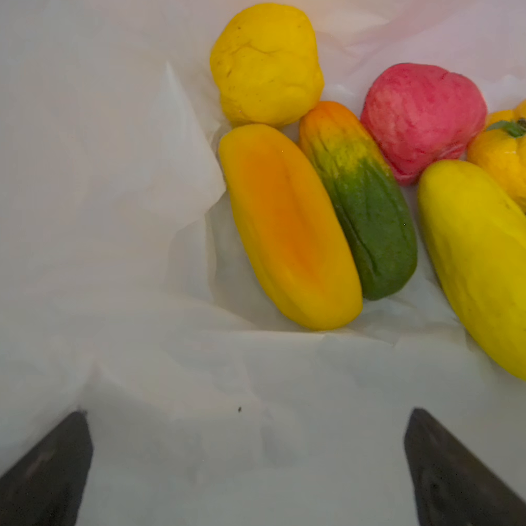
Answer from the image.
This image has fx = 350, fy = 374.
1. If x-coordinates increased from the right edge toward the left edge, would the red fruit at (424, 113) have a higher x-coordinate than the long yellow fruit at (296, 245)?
no
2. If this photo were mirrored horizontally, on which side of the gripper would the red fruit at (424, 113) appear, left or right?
left
